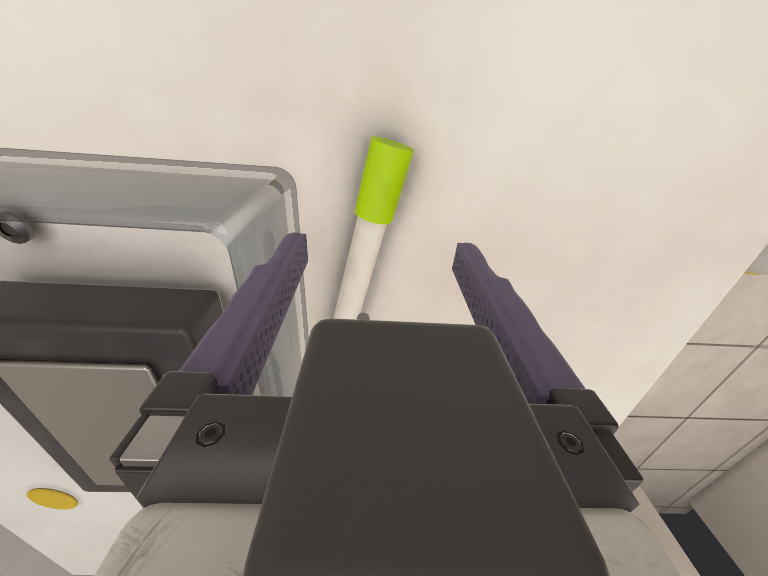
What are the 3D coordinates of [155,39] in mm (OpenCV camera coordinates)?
(-120, -131, 159)

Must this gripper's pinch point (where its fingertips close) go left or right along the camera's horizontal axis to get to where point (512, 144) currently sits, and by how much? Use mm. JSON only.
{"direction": "right", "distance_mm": 82}

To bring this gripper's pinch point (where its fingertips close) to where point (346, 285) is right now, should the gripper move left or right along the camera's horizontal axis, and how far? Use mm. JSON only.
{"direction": "left", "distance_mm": 26}

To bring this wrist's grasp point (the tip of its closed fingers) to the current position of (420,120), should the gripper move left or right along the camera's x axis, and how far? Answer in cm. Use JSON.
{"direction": "right", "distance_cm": 2.3}

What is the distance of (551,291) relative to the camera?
251mm

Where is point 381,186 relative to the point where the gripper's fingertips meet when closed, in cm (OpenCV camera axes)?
(0.0, -3.9, 0.9)

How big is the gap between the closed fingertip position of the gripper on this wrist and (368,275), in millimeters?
52

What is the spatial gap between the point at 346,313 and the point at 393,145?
0.122 meters

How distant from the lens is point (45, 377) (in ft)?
0.664

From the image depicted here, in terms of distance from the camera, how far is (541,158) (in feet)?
0.639

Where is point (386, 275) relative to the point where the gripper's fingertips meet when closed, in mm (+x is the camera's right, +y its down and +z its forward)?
(3, 10, 72)

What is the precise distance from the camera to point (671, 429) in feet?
5.305

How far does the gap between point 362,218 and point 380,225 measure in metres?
0.013

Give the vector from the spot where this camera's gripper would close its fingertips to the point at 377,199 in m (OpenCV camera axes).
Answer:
(-0.003, -0.033, 0.013)

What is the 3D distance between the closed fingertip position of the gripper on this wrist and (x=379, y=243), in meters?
0.040

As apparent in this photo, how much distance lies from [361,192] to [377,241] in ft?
0.110

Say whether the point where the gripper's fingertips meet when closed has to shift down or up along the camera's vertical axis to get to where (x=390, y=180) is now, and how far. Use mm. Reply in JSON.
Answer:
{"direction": "up", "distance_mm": 42}

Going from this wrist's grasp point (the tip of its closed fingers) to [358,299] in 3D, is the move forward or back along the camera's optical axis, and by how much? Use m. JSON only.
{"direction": "forward", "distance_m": 0.059}

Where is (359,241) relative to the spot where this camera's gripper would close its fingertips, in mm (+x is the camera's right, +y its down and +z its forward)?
(-15, -11, 33)

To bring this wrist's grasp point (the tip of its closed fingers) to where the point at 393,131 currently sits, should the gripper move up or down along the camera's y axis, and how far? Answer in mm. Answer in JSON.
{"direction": "up", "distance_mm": 75}
